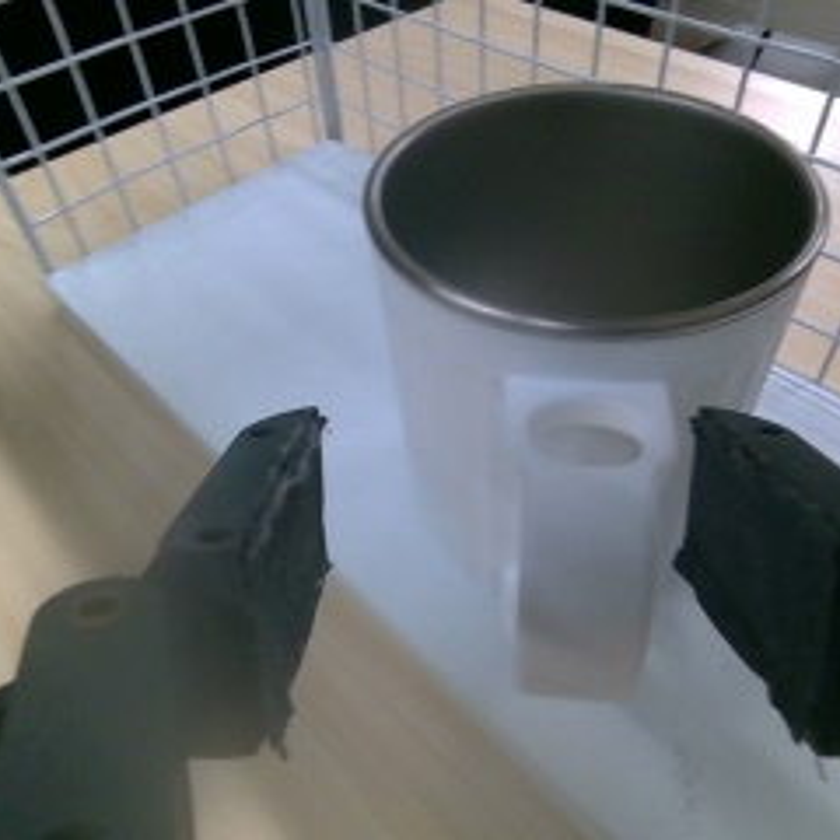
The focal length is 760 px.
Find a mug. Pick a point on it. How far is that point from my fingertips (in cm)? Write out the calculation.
Where the fingertips would meet: pixel (500, 463), depth ≈ 11.2 cm
Mug: pixel (596, 215), depth ≈ 19.3 cm
Forward = object depth - fingertip depth = 19.3 - 11.2 = 8.1 cm
Right of the fingertips ≈ 3.1 cm
Down from the fingertips ≈ -5.8 cm
Distance = √(forward² + right² + down²) = √(8.1² + 3.1² + (-5.8)²) = 10.4 cm
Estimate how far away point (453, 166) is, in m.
0.18
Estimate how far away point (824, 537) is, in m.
0.08
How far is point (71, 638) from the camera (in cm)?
6.5
